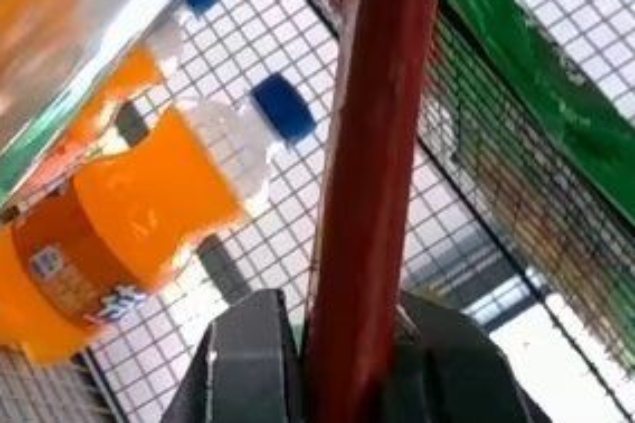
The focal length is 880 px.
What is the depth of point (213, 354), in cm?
8.0
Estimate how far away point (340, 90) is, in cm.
7.9
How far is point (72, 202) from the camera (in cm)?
36.1
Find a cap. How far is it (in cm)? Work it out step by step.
Location: (285, 113)
Edge pixels: (264, 79), (303, 137)
Size in the image = sqrt((303 - 264)^2 + (137 - 79)^2) = 70 px
True size ≈ 2.9 cm
Distance = focal length * true size / size in the image = 880 * 2.9 / 70 = 36.5 cm
